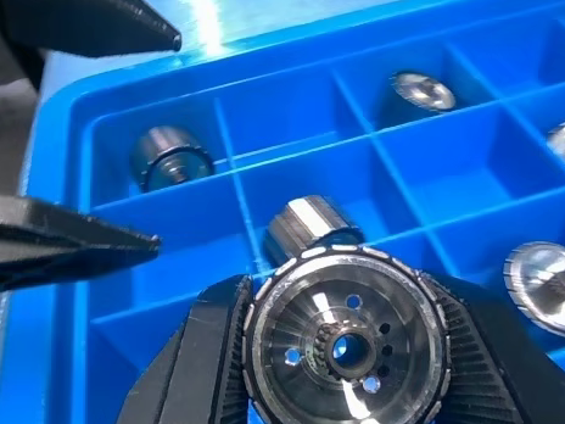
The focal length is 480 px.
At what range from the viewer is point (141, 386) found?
6.5 cm

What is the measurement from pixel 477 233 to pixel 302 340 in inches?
4.05

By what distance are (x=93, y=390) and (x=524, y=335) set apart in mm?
105

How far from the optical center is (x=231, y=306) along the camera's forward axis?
82 mm

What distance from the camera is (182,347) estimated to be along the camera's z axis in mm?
71

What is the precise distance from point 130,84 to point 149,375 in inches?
6.16

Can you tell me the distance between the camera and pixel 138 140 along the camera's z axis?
20.3 cm

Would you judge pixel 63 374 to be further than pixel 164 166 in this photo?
No

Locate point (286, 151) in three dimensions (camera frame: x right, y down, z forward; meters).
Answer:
(0.002, -0.028, 0.232)

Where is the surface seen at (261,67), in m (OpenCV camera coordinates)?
(-0.009, -0.061, 0.208)

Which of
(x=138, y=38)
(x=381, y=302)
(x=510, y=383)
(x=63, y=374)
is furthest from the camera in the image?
(x=138, y=38)

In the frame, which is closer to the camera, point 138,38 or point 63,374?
point 63,374

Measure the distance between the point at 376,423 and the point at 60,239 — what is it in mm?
67

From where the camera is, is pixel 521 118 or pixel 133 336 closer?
pixel 133 336

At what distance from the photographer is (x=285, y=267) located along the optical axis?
8.7 cm

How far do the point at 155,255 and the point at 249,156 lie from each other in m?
0.133

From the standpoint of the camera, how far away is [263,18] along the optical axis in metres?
0.363

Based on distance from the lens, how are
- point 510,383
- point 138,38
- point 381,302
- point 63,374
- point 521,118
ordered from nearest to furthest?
point 510,383
point 381,302
point 63,374
point 138,38
point 521,118

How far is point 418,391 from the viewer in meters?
0.077

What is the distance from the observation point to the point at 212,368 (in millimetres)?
67

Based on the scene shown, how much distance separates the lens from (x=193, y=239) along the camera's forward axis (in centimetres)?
19.6

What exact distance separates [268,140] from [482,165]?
9.7 centimetres

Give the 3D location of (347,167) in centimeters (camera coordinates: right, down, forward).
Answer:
(2.6, -1.8, 19.4)
